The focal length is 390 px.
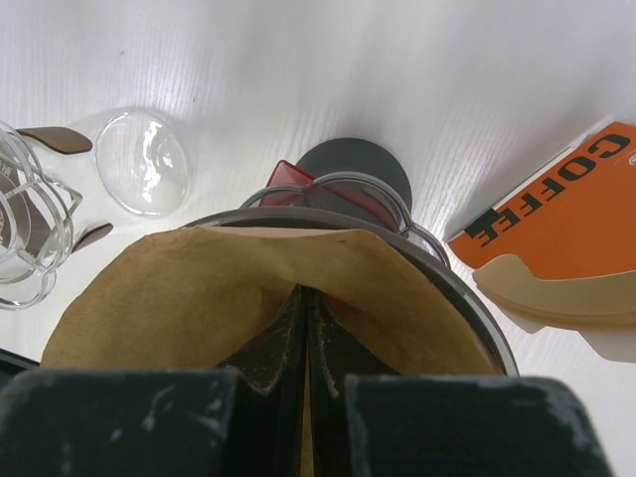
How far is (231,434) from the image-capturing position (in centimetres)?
3.0

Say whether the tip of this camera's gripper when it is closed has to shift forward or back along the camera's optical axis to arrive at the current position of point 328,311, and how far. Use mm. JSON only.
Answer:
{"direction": "back", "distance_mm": 35}

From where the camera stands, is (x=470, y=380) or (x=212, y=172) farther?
(x=212, y=172)

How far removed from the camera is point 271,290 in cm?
12.0

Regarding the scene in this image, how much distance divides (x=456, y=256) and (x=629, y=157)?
0.353 ft

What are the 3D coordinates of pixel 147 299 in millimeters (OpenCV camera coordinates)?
(-43, 15, 98)

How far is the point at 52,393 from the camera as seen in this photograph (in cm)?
3.2

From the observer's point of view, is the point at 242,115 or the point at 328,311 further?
the point at 242,115

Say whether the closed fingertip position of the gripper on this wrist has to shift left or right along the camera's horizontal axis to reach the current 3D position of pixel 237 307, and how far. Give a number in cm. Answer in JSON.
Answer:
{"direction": "left", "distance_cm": 2.0}

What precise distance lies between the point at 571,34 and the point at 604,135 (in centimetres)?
6.4

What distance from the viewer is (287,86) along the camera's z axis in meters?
0.265

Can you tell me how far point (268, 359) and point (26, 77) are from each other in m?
0.333

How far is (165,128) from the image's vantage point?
11.36 inches

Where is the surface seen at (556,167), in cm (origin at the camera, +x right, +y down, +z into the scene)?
(15.3, -4.8, 24.7)

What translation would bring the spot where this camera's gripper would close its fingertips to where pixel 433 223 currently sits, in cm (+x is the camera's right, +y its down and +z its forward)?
(8.7, -3.4, 13.3)

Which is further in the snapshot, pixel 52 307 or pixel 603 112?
pixel 52 307

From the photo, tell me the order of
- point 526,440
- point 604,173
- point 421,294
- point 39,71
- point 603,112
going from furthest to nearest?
1. point 39,71
2. point 603,112
3. point 604,173
4. point 421,294
5. point 526,440

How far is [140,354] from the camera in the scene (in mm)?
99

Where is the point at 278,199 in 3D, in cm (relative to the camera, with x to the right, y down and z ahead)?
(-1.7, -1.8, 16.9)

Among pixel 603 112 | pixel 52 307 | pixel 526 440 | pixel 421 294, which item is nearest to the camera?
pixel 526 440

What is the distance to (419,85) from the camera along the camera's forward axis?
25.2 centimetres

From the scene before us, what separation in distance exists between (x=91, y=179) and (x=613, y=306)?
1.204 feet

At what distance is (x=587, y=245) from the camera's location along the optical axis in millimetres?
184

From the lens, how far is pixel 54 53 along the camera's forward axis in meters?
0.282

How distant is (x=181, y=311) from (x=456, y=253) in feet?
0.679

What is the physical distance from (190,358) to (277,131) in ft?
0.663

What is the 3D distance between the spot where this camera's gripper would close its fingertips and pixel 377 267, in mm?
56
